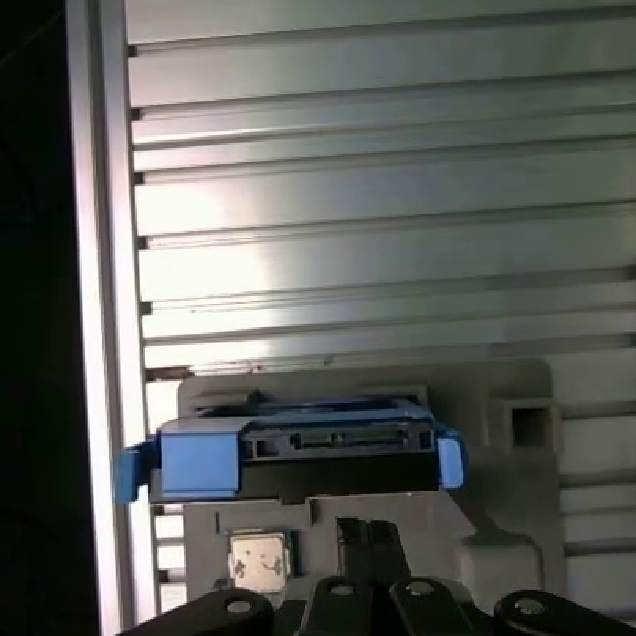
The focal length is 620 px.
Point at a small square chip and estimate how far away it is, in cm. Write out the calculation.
Location: (258, 561)
Endpoints: (229, 562), (295, 562)
Size in pixels = 295 - 229 = 66 px
True size: about 3.7 cm
Depth = focal length * true size / size in pixels = 620 * 3.7 / 66 = 34.8 cm
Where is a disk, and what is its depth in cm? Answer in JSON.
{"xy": [332, 452], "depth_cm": 21.3}
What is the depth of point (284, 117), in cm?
37.8
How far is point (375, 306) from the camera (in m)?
0.372
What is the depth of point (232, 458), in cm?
21.0
